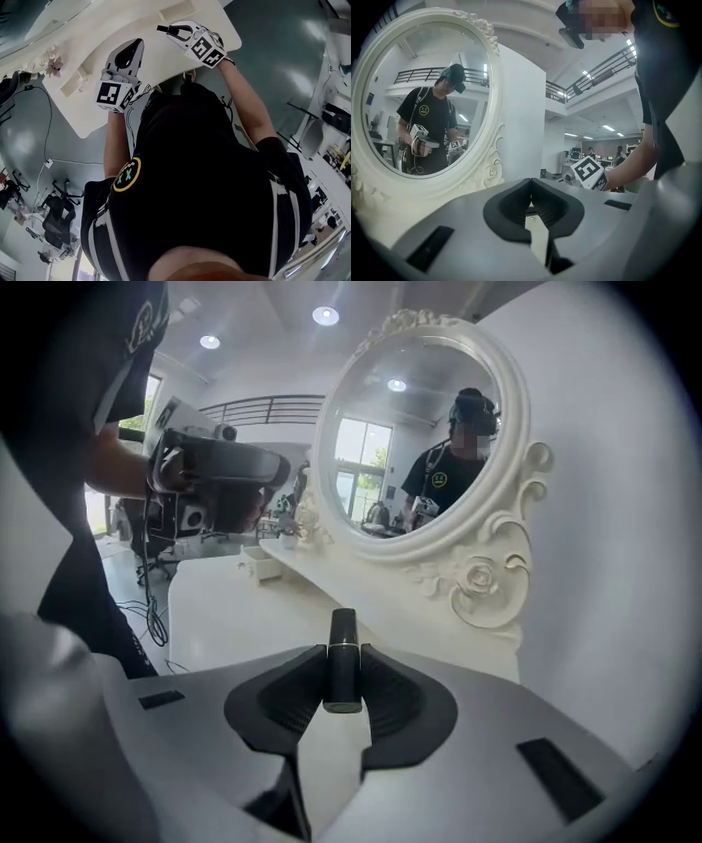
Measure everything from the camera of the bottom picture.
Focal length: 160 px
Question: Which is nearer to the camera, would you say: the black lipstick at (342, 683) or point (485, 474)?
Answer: black lipstick at (342, 683)

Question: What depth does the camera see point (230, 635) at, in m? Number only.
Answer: 0.255

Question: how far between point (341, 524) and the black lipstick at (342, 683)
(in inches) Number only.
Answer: 15.7

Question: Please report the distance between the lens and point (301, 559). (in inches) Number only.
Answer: 18.4

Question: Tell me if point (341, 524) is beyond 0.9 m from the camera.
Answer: Nope.

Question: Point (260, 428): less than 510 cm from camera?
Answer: Yep.

